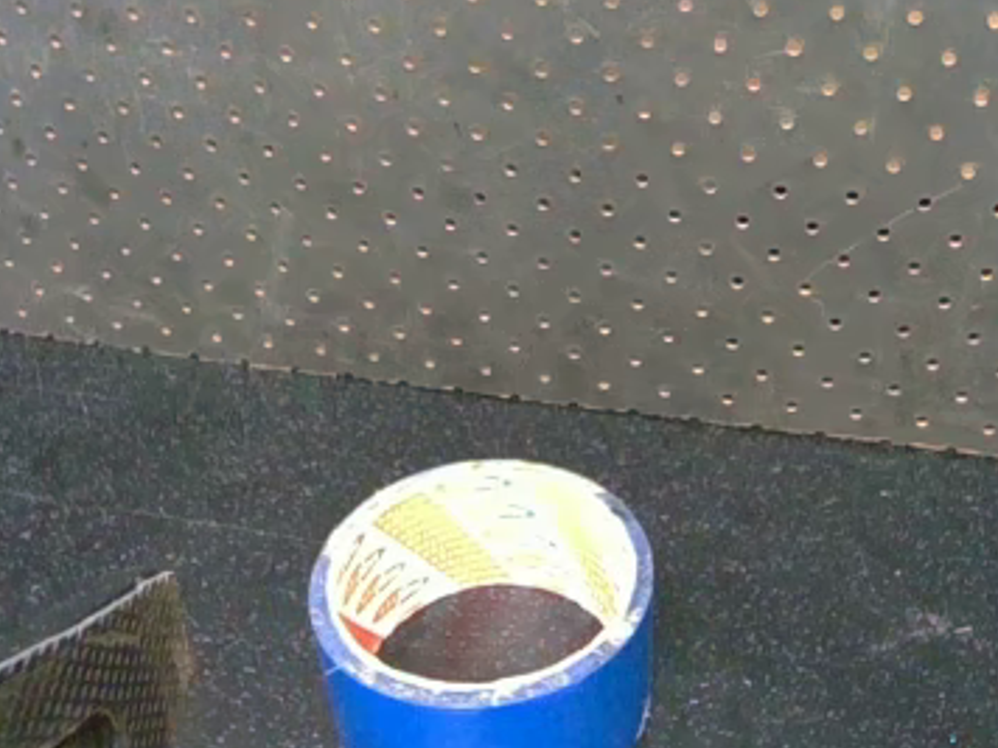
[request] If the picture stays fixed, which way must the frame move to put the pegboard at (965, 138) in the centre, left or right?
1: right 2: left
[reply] 1
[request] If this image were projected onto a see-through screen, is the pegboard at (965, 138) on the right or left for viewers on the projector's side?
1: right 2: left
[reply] 1
